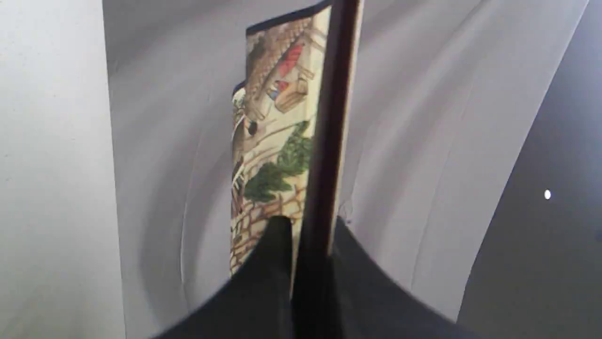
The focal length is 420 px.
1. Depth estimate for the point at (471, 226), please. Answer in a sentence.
Looking through the camera, the point at (471, 226) is about 1.45 metres away.
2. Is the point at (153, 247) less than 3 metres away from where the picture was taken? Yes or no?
Yes
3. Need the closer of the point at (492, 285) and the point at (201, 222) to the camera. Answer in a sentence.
Of the point at (492, 285) and the point at (201, 222), the camera is closer to the point at (201, 222).
